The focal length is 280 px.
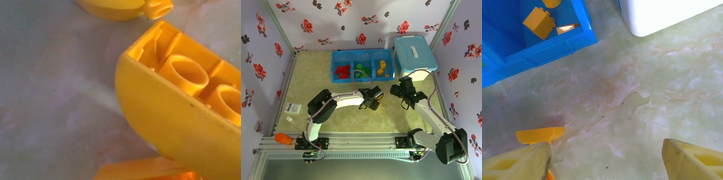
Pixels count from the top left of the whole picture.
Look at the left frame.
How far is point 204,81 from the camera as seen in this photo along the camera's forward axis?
0.08 metres

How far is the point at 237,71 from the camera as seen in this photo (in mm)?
82

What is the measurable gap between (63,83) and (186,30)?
48 mm

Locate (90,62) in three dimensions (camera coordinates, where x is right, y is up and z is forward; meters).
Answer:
(-0.010, 0.010, 0.103)

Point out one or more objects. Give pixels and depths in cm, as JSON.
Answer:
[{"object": "bench", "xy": [4, 92], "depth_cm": 10.7}, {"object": "big half-round brick", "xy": [219, 142], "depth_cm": 6.4}]

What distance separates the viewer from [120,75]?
6.9 cm

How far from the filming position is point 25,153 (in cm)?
10.7

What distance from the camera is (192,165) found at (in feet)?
0.23

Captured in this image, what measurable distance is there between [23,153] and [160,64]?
0.06m

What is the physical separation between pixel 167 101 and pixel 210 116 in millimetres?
11

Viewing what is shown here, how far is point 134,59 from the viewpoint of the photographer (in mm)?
67

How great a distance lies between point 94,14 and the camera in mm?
101

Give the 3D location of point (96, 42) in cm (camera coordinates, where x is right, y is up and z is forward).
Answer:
(-0.8, 1.7, 10.3)

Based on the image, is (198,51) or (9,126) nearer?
(198,51)

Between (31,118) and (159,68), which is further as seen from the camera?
(31,118)

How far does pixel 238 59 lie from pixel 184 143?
46 millimetres

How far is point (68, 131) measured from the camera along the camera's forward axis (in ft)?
0.34
